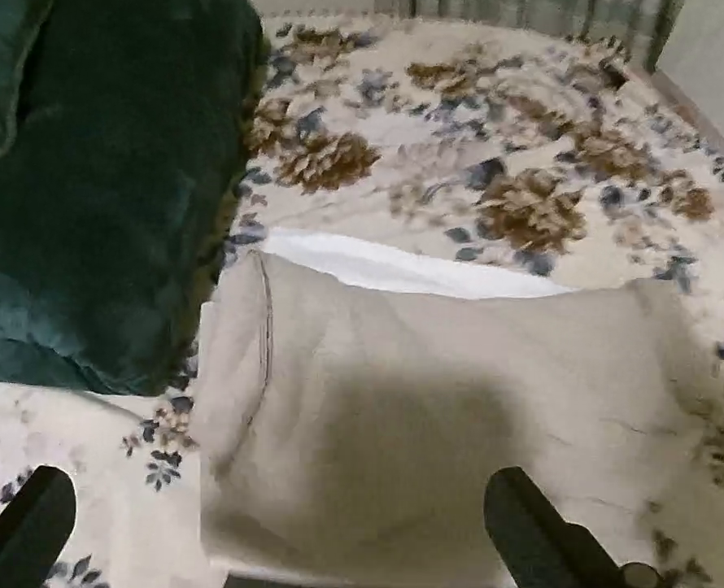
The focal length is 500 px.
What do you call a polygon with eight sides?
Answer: An octagon
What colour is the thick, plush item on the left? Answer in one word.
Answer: Green
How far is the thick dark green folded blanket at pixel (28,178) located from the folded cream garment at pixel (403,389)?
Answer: 42.6 cm
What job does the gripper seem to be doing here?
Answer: Folding or handling cloth
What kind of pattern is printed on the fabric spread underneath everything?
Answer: Flowers and leaves
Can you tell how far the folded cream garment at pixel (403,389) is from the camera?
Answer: 26.1 cm
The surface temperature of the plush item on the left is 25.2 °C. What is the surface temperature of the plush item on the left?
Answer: 25.2 °C
